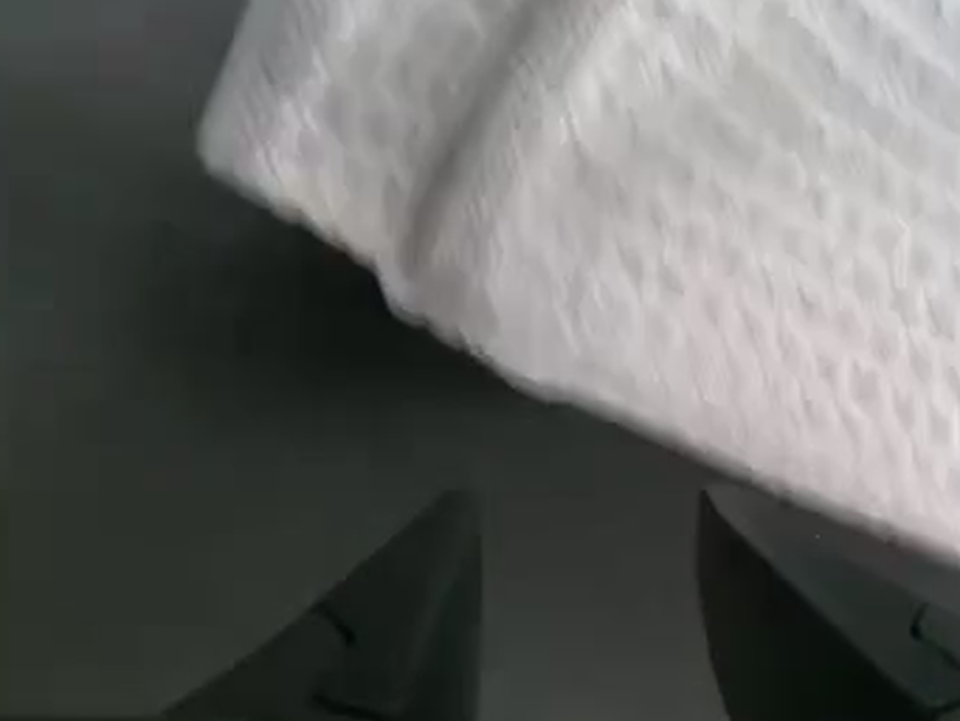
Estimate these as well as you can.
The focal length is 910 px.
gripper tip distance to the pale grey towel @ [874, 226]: 71 mm.
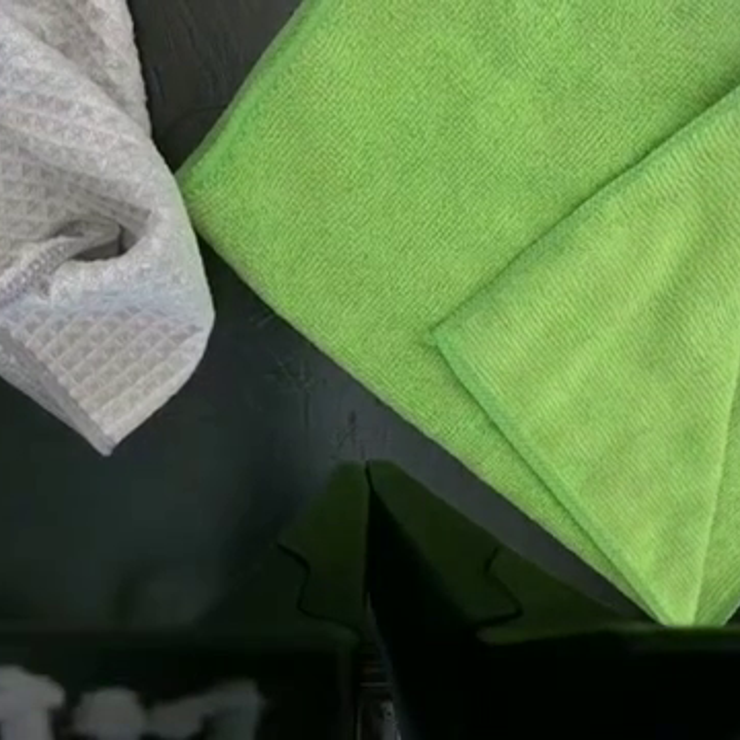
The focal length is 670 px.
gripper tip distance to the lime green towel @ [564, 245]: 184 mm.
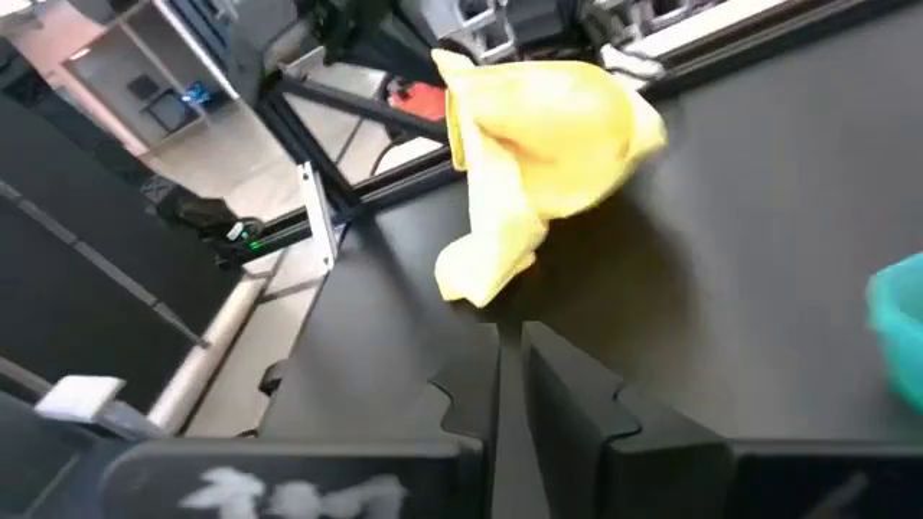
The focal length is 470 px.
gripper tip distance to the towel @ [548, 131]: 237 mm.
